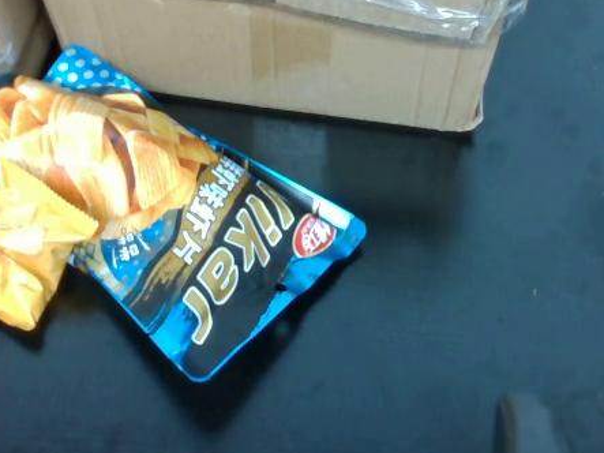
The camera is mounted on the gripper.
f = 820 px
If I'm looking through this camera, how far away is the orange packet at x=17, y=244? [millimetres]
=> 464 millimetres
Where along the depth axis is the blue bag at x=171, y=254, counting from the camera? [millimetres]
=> 459 millimetres
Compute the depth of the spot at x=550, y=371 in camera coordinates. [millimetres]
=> 468 millimetres
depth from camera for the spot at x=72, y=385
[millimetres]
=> 461 millimetres
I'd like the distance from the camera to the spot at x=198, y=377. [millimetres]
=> 419 millimetres
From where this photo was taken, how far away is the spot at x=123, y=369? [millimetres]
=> 467 millimetres
